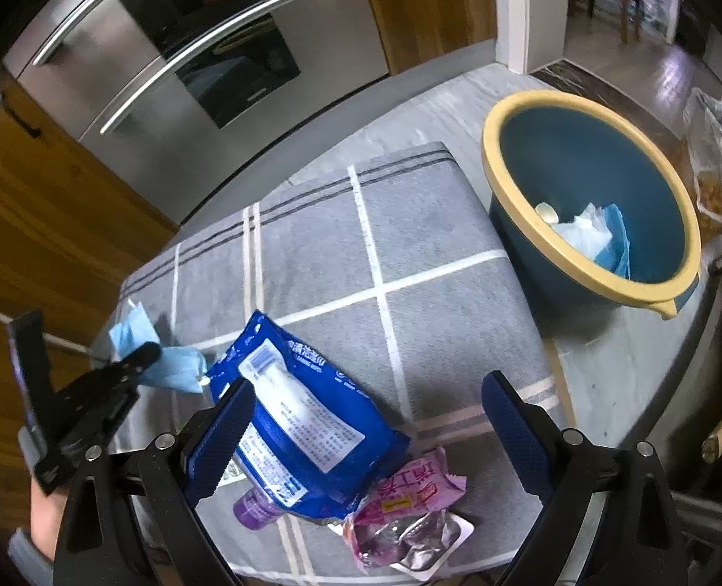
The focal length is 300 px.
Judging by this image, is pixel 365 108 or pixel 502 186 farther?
pixel 365 108

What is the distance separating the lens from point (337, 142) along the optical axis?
648mm

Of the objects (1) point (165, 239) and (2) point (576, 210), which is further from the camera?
(1) point (165, 239)

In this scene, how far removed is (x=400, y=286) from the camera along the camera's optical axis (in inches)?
9.32

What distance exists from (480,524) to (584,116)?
1.399ft

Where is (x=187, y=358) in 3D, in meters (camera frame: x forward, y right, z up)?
(0.243, -0.166, -0.061)

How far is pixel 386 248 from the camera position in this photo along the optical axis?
0.25m

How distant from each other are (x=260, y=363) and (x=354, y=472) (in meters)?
0.11

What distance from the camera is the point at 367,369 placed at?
0.22m

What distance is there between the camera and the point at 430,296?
22.7 centimetres

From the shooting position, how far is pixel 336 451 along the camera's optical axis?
0.515 ft

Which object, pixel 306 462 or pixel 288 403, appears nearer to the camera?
pixel 306 462

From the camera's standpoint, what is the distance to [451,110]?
0.60m

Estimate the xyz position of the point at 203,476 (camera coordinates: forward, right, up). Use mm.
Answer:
(63, -45, -51)

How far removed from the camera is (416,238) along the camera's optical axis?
0.25 metres

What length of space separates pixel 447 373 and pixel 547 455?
147mm

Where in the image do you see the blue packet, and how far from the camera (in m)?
(301,412), 0.178 m

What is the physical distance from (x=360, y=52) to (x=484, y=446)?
2.263ft
